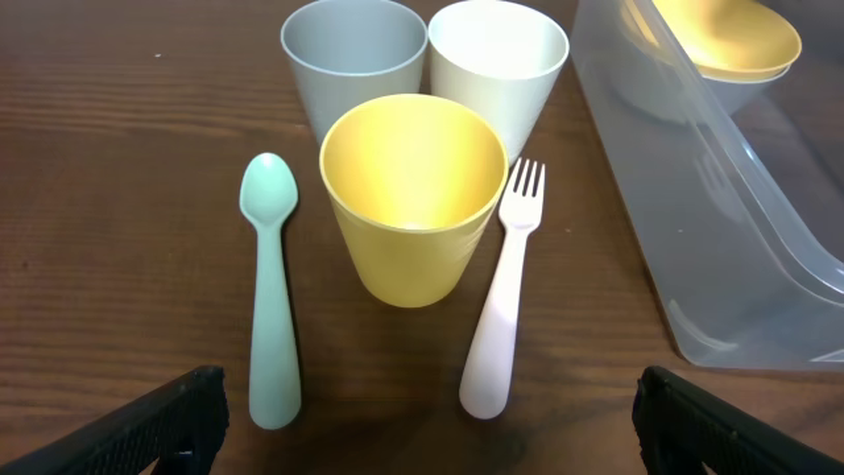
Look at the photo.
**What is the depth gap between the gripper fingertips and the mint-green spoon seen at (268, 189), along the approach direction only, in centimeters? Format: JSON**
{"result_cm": 16.6}

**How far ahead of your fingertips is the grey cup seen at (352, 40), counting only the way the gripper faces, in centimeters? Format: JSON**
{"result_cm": 20.6}

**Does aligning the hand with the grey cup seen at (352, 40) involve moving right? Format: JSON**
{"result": false}

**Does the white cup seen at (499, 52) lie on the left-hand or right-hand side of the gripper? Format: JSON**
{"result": "right"}

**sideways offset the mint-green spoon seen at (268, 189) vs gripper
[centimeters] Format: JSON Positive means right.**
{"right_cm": -9.1}

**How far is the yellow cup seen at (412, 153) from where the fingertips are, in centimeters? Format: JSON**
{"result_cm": 13.5}

